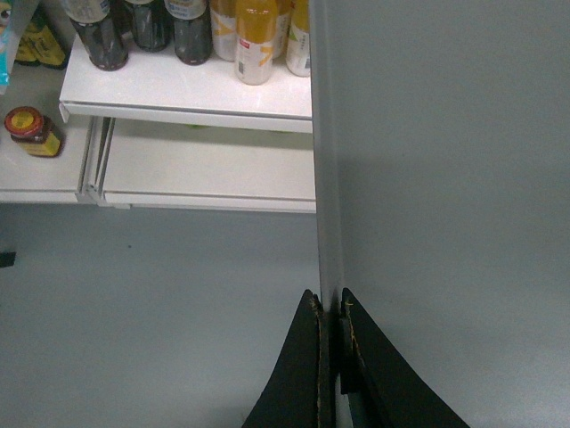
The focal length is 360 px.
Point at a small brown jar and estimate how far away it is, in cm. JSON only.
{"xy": [32, 129], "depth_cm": 72.9}
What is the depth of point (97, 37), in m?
0.548
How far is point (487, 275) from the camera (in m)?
0.111
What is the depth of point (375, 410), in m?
0.068
